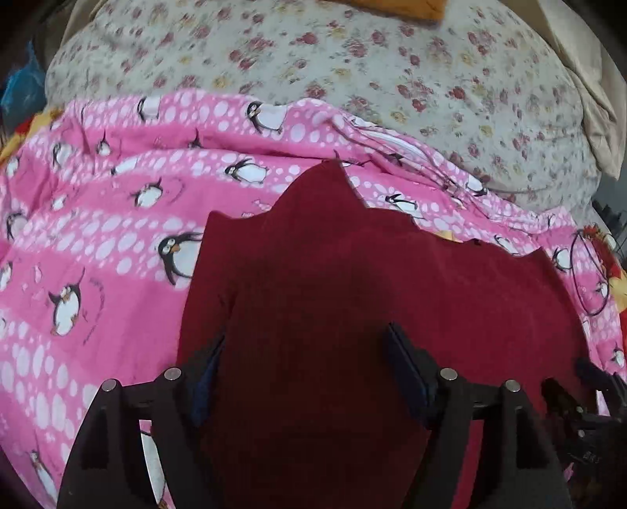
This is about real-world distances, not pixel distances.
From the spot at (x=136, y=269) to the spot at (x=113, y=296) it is 1.0 inches.
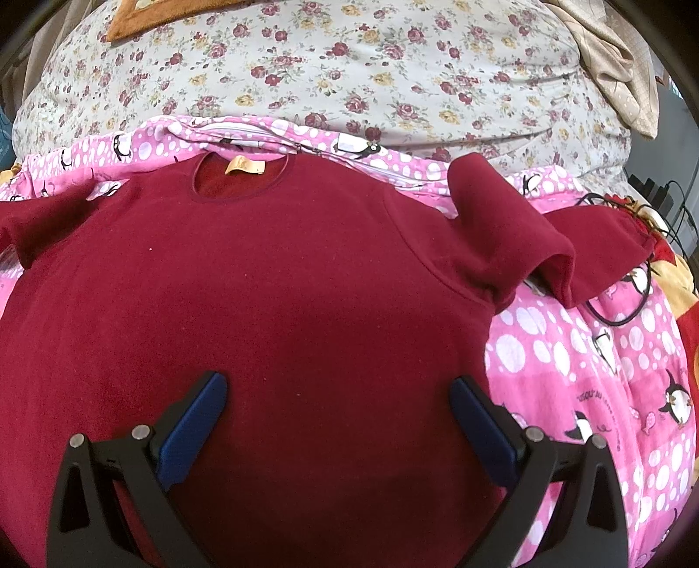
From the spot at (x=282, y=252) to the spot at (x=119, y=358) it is 4.5 inches.
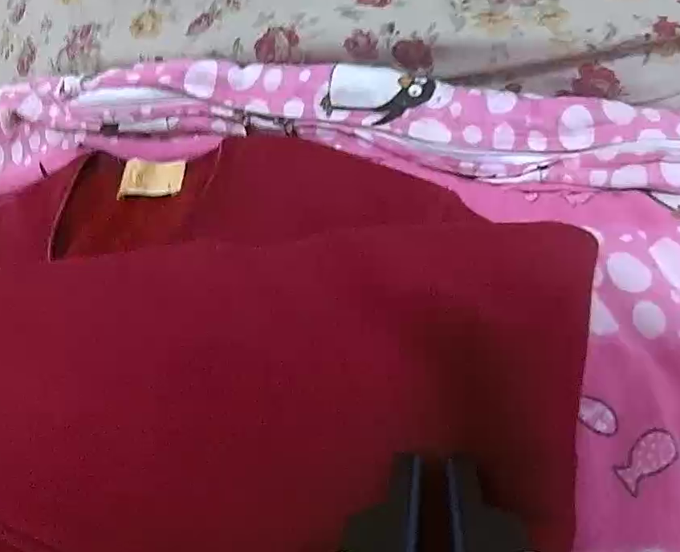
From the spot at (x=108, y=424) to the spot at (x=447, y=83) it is 7.8 inches.
